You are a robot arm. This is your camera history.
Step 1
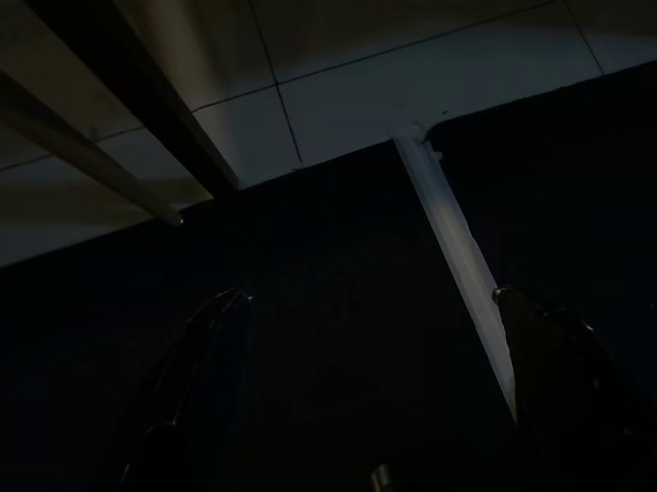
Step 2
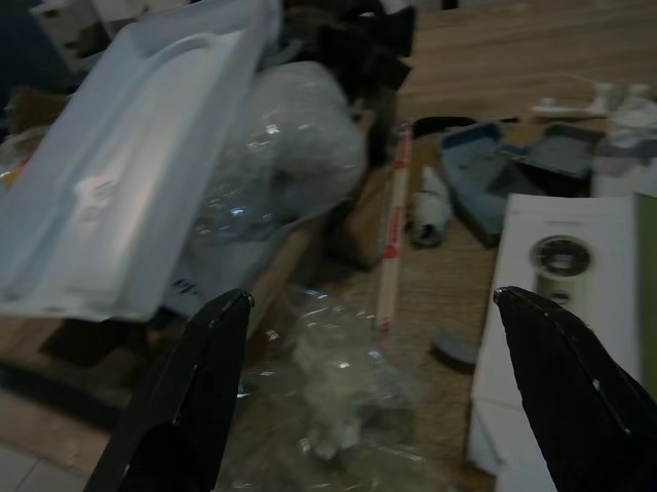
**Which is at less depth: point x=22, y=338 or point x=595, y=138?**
point x=22, y=338

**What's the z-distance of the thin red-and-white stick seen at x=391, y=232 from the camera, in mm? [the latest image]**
about 261 millimeters

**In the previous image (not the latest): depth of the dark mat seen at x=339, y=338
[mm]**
about 701 millimeters

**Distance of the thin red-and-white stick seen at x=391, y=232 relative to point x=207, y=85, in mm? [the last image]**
about 133 millimeters

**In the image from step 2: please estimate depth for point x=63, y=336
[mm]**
about 210 millimeters

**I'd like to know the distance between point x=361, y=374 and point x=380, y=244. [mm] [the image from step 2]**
about 95 millimeters

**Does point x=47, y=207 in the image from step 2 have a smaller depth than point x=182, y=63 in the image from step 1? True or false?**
true

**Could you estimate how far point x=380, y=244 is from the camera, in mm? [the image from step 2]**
about 259 millimeters

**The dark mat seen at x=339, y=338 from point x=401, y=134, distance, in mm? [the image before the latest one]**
about 384 millimeters

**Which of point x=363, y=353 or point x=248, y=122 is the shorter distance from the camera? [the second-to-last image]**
point x=363, y=353

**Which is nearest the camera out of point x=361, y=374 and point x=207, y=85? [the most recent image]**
point x=361, y=374

